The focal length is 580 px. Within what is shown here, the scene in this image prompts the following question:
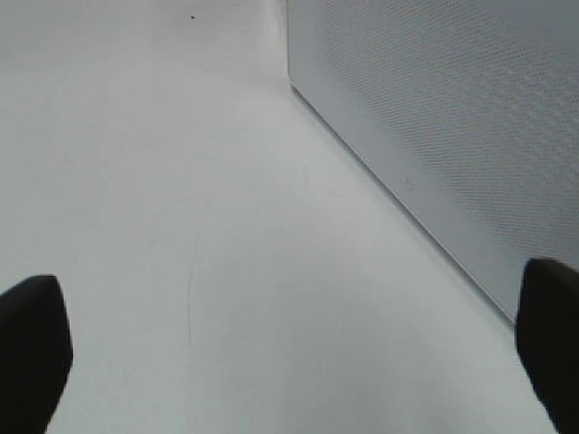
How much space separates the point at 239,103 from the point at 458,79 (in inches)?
9.75

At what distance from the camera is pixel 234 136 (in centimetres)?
50.0

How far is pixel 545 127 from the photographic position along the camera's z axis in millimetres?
282

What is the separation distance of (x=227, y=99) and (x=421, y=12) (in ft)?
0.799

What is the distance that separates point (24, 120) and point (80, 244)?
158 millimetres

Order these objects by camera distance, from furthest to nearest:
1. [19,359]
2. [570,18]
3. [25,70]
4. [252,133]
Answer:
[25,70] > [252,133] > [570,18] > [19,359]

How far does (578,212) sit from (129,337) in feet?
0.916

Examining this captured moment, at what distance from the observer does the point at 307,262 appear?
0.420 metres

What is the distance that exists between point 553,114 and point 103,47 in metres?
0.455

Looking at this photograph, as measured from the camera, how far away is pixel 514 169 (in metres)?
0.313

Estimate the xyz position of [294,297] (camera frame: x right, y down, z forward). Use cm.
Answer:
(0.3, 5.5, 40.3)

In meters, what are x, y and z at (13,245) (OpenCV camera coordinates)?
(-0.204, 0.021, 0.437)

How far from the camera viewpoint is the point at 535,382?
118mm

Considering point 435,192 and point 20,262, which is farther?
point 20,262

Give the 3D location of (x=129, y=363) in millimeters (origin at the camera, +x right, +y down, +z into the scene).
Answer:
(-102, 93, 378)

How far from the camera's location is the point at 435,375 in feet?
1.207

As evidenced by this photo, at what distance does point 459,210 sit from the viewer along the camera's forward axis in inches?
14.89

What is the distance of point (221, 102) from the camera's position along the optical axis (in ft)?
1.728

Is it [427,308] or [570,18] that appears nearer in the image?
[570,18]

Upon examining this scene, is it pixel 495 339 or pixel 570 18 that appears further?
pixel 495 339

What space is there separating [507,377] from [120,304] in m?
0.255

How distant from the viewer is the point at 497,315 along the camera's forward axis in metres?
0.390

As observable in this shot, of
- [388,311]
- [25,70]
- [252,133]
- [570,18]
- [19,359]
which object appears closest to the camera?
[19,359]
